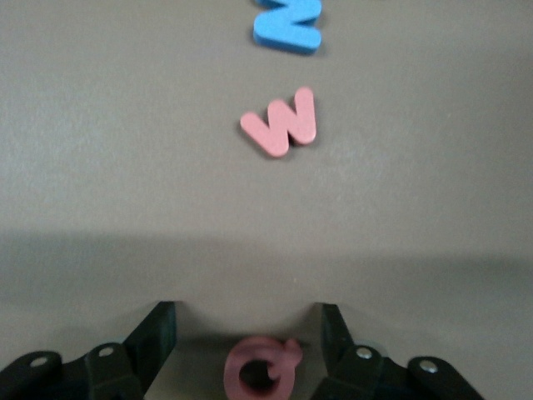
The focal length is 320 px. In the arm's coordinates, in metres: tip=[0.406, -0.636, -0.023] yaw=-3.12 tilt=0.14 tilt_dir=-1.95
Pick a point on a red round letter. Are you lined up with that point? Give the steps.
Red round letter: pixel (262, 372)
Spot straight below the gripper: (248, 325)
Error right in the image: about 0.006 m
Error up in the image: about -0.012 m
Image right, in the arm's axes = (cos(yaw), sin(yaw)) = (cos(-3.12), sin(-3.12)) = (-1.000, -0.022)
Image up, in the arm's axes = (-sin(yaw), cos(yaw)) = (0.022, -1.000)
Move = error right * image right + error up * image up = 0.006 * (-1.000, -0.022) + (-0.012) * (0.022, -1.000) = (-0.006, 0.012) m
New position = tip + move = (0.406, -0.636) + (-0.006, 0.012) = (0.400, -0.624) m
Distance to move = sqrt((-0.006)^2 + 0.012^2) = 0.013 m
Lined up (within 0.02 m)? 0.013 < 0.02, so yes
